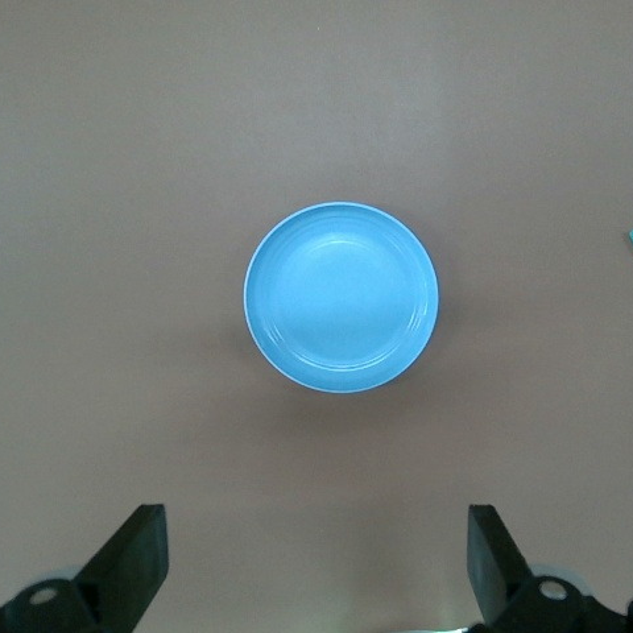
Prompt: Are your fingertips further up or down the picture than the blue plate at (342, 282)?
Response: Down.

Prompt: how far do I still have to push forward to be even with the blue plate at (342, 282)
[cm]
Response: 37.9

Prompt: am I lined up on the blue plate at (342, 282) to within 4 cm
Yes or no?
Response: No.

